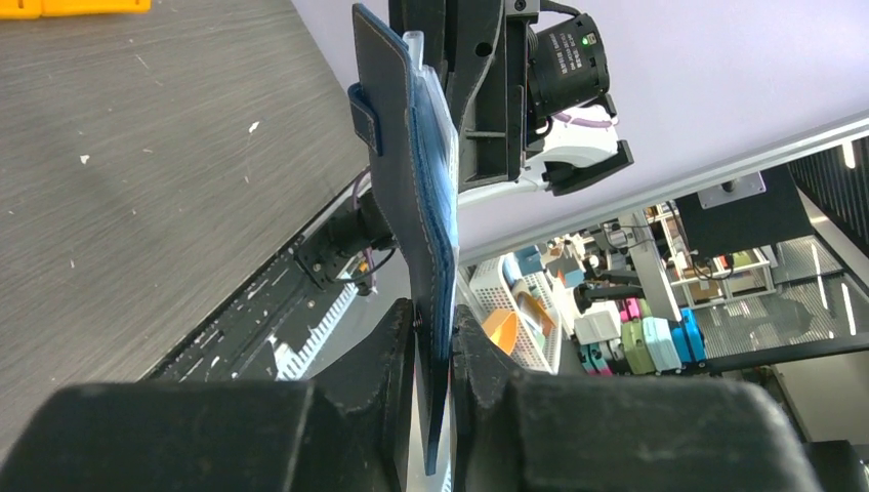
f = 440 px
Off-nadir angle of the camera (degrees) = 63
